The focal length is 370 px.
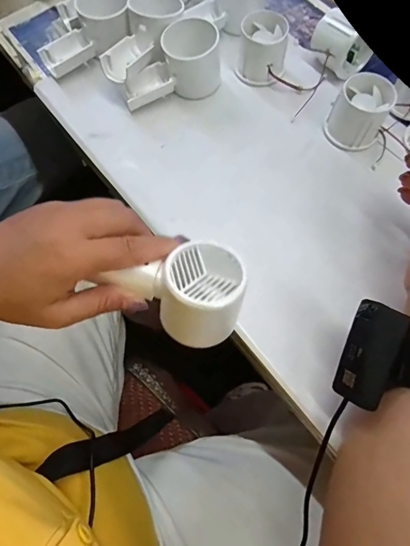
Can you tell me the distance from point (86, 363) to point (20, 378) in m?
0.083

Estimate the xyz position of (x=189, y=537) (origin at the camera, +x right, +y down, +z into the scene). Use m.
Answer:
(-0.015, 0.258, 0.357)

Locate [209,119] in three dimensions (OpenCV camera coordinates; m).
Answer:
(0.005, -0.169, 0.402)

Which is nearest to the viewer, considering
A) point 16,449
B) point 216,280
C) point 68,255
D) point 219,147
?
point 68,255

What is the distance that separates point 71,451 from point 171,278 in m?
0.190

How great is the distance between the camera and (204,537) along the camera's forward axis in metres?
0.354

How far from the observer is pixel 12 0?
0.475 m

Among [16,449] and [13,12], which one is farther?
[13,12]

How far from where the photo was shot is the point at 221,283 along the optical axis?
241 mm

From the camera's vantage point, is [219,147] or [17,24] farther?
[17,24]

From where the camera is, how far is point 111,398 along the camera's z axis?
511mm

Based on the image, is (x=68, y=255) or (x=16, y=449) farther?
(x=16, y=449)

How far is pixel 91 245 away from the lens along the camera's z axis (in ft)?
0.748

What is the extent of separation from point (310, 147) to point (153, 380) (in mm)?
393

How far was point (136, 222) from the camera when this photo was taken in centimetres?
25.1

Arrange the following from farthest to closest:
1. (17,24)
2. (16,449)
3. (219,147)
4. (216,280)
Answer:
(17,24) > (219,147) > (16,449) > (216,280)

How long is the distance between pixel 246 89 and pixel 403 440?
0.375 meters

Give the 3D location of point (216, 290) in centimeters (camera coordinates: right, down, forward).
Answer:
(0.8, 1.2, 23.7)

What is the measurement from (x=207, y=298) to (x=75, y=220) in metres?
0.098

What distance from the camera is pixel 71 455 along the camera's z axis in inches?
12.23

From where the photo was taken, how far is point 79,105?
1.345 ft

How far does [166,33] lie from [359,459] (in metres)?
0.428

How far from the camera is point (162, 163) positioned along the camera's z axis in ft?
1.272
